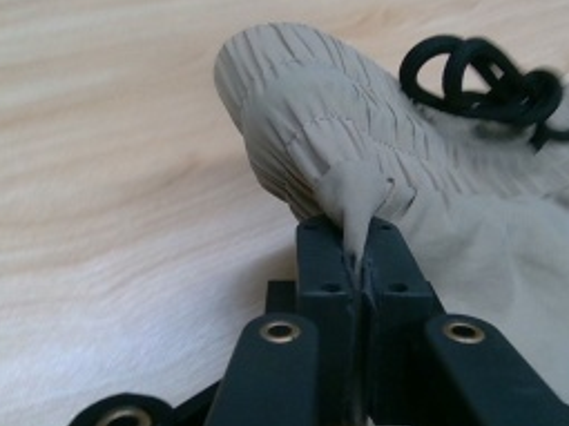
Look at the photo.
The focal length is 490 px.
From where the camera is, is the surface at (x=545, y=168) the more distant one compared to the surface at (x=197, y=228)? yes
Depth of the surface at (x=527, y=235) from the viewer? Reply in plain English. I'd estimate 19.4 cm.
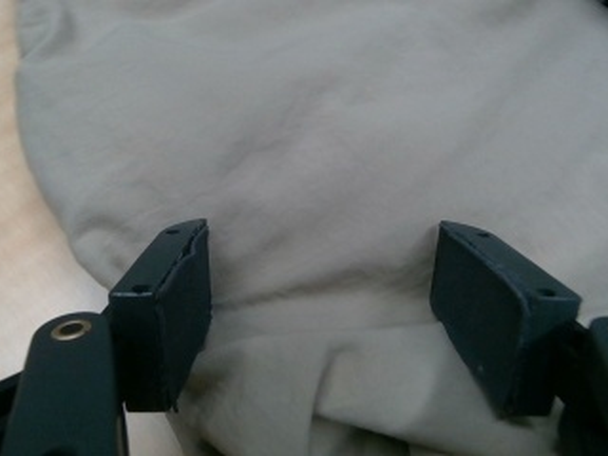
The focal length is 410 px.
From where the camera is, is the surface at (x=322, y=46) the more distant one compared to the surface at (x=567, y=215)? yes
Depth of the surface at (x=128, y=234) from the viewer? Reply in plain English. I'd estimate 9.8 cm.
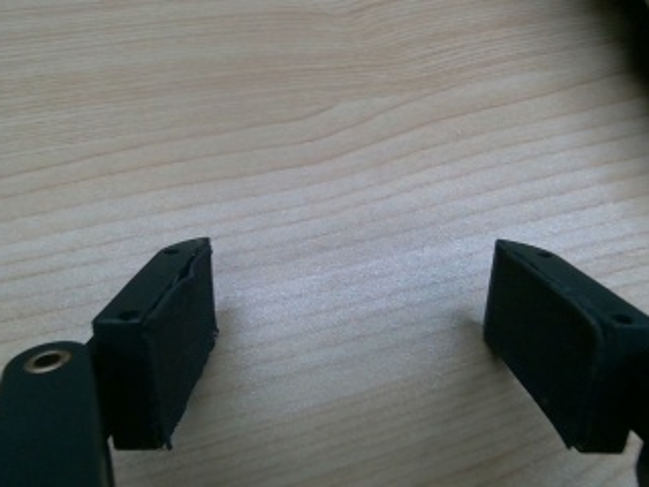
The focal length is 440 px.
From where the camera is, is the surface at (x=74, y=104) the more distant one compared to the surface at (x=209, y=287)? yes
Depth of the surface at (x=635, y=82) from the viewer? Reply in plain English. I'd estimate 15.4 cm.
